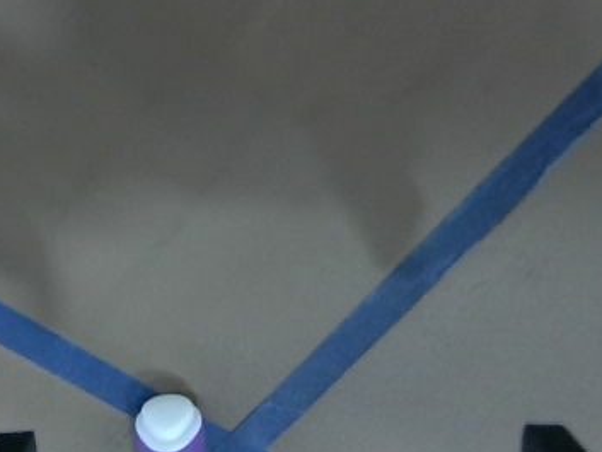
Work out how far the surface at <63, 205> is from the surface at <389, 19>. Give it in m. 0.076 m.
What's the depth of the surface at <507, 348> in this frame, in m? 0.194 m.
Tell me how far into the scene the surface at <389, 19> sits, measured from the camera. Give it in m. 0.152 m.
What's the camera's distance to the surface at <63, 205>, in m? 0.163 m.
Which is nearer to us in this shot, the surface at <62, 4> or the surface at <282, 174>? The surface at <62, 4>.
